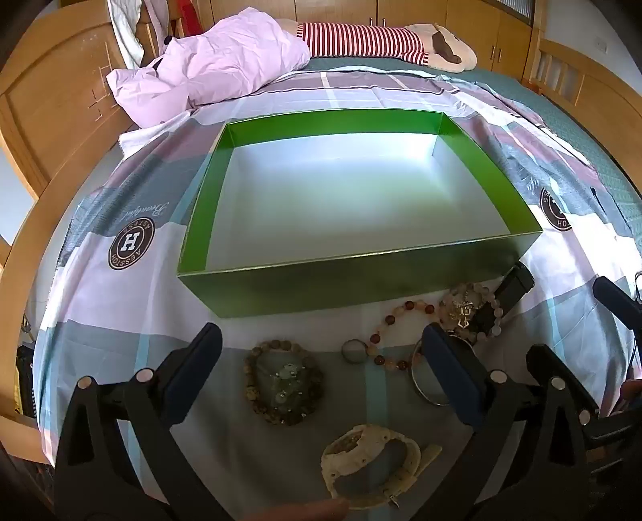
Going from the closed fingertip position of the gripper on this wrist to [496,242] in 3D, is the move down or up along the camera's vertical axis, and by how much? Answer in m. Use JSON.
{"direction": "up", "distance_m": 0.044}

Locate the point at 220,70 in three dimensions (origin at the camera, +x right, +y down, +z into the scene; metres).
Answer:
(-0.234, -0.433, 0.423)

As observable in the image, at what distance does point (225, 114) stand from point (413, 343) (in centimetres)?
51.2

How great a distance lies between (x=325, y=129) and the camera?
26.6 cm

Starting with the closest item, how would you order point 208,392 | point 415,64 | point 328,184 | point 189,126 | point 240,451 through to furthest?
point 240,451 < point 208,392 < point 328,184 < point 189,126 < point 415,64

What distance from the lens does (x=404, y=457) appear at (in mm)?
122

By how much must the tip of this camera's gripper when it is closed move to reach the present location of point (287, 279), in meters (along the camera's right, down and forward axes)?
(-0.020, -0.021, 0.014)

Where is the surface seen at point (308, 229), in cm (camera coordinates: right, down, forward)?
(-1.2, -2.6, 24.0)

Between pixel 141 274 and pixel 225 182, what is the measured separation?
13.7 centimetres

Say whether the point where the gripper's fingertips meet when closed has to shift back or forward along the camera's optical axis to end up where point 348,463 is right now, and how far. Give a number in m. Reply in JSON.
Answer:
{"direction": "back", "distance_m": 0.032}

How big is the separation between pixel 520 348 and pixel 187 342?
11.46 inches

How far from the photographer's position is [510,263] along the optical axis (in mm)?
174

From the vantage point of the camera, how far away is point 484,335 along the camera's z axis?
15.9 centimetres

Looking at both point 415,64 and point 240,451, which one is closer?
point 240,451

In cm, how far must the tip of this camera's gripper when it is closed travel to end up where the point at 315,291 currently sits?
3.4

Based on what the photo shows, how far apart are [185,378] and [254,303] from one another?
10.2cm

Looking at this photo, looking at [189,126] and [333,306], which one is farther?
[189,126]

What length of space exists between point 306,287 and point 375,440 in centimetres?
10.5

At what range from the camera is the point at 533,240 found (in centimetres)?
14.7

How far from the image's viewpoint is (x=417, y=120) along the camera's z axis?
10.21 inches

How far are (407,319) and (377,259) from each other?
0.078 metres

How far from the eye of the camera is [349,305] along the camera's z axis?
19.2cm

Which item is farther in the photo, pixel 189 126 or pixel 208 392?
pixel 189 126

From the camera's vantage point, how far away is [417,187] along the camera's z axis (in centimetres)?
26.9

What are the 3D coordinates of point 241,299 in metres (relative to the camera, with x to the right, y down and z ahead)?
(-0.055, 0.031, 0.163)

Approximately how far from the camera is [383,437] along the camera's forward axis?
0.111 meters

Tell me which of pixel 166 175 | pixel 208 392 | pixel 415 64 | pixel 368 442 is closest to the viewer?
pixel 368 442
